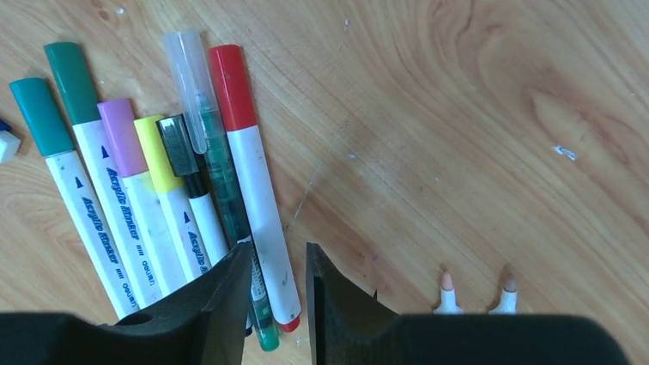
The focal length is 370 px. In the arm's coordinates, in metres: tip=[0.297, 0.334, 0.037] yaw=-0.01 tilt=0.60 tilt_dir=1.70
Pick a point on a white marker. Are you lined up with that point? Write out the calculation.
White marker: pixel (32, 94)
Spot straight below the gripper: (280, 244)
Error right in the picture ≈ -0.099 m
Error up in the picture ≈ 0.063 m
Picture right, in the arm's axes = (cos(yaw), sin(yaw)) = (cos(-0.01), sin(-0.01)) = (1.000, -0.010)
Picture up, in the arm's axes = (-sin(yaw), cos(yaw)) = (0.010, 1.000)
Move = error right · picture right + error up · picture up = -0.099 · (1.000, -0.010) + 0.063 · (0.010, 1.000) = (-0.098, 0.064) m
Target = tip + move = (0.297, 0.334) + (-0.098, 0.064) = (0.199, 0.398) m
Length of the move = √((-0.098)² + 0.064²) = 0.117 m
Lined up (within 0.02 m)? 0.117 ≥ 0.02, so no
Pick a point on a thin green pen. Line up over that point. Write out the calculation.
Thin green pen: pixel (183, 43)
Spot straight below the gripper: (280, 244)
Error right in the picture ≈ -0.035 m
Error up in the picture ≈ 0.080 m
Picture right, in the arm's axes = (cos(yaw), sin(yaw)) = (cos(-0.01), sin(-0.01)) = (1.000, -0.010)
Picture up, in the arm's axes = (-sin(yaw), cos(yaw)) = (0.010, 1.000)
Move = error right · picture right + error up · picture up = -0.035 · (1.000, -0.010) + 0.080 · (0.010, 1.000) = (-0.034, 0.080) m
Target = tip + move = (0.297, 0.334) + (-0.034, 0.080) = (0.263, 0.414) m
Length of the move = √((-0.034)² + 0.080²) = 0.087 m
Lined up before moving (within 0.02 m)? 0.087 ≥ 0.02, so no
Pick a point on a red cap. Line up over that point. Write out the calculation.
Red cap: pixel (228, 73)
Spot straight below the gripper: (280, 244)
Error right in the picture ≈ -0.019 m
Error up in the picture ≈ 0.069 m
Picture right, in the arm's axes = (cos(yaw), sin(yaw)) = (cos(-0.01), sin(-0.01)) = (1.000, -0.010)
Picture up, in the arm's axes = (-sin(yaw), cos(yaw)) = (0.010, 1.000)
Move = error right · picture right + error up · picture up = -0.019 · (1.000, -0.010) + 0.069 · (0.010, 1.000) = (-0.018, 0.069) m
Target = tip + move = (0.297, 0.334) + (-0.018, 0.069) = (0.279, 0.403) m
Length of the move = √((-0.018)² + 0.069²) = 0.071 m
Lined up before moving (within 0.02 m)? 0.071 ≥ 0.02, so no
